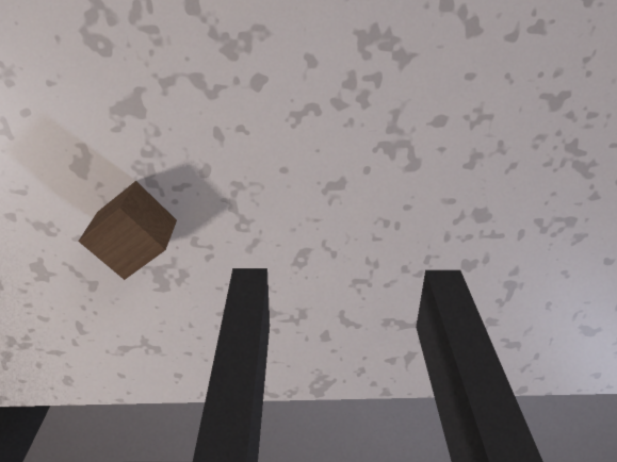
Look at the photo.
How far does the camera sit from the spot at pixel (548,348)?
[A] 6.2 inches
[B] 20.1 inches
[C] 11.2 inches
C
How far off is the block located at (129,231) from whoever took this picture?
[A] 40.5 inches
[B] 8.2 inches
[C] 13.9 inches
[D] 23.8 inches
B
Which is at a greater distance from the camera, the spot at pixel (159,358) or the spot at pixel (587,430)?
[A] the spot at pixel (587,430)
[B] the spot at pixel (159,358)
A
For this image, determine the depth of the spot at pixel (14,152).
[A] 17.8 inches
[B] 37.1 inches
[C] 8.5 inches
C
